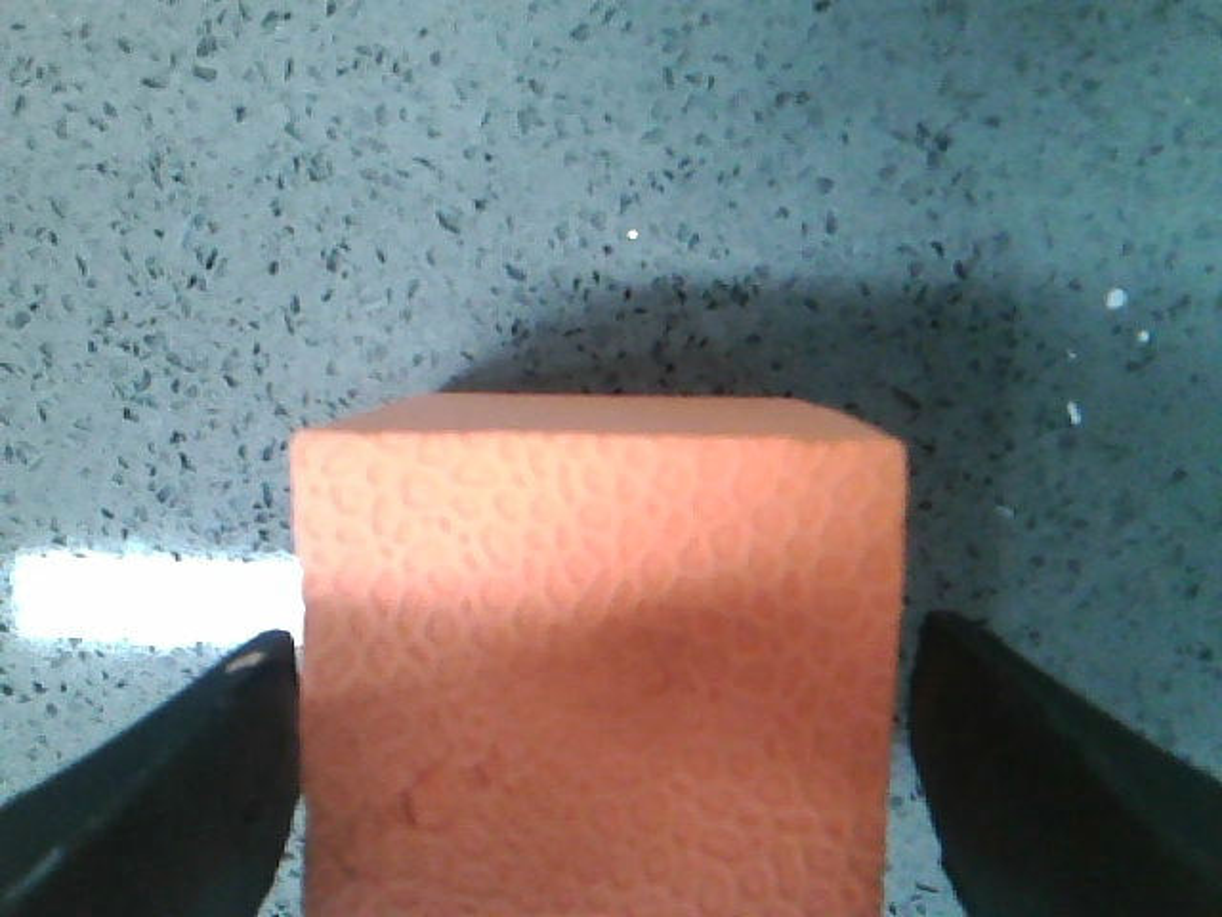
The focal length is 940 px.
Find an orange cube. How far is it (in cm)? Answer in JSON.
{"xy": [604, 619], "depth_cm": 9.2}
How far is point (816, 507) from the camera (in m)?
0.091
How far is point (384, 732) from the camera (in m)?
0.094
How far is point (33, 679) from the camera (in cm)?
15.9
